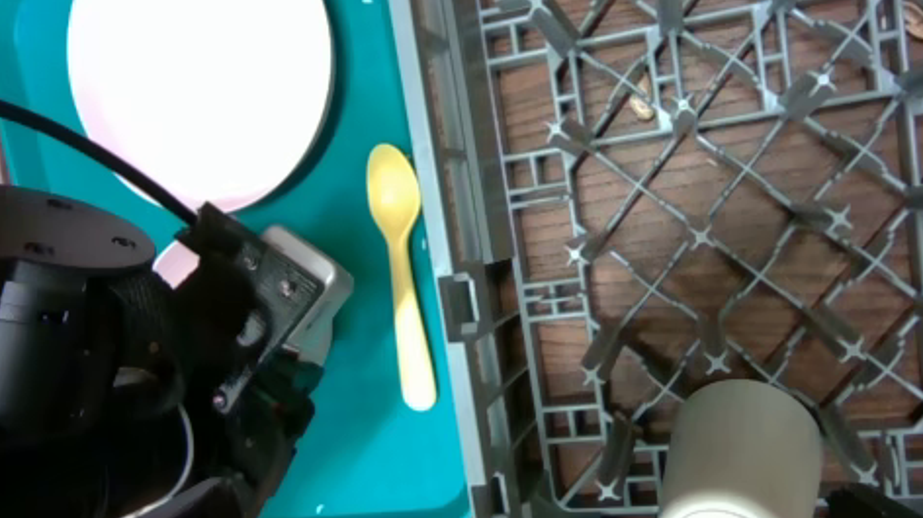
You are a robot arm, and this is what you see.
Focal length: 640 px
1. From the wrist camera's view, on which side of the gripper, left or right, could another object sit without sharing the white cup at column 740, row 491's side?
left
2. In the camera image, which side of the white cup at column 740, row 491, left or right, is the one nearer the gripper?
left
